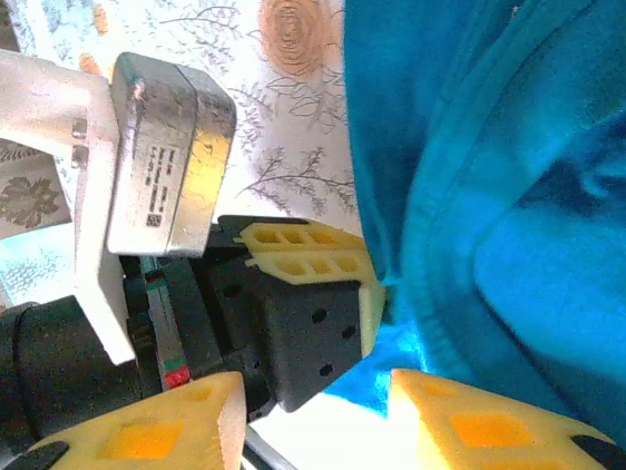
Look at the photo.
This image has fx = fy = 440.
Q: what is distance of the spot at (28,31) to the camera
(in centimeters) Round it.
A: Estimated at 37cm.
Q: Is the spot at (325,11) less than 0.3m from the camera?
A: Yes.
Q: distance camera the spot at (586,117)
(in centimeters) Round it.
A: Close to 10cm.
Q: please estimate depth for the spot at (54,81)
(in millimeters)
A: Estimated at 97mm.
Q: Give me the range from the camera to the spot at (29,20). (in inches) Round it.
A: Maybe 14in.
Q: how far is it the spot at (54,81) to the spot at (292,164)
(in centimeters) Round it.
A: Approximately 13cm.
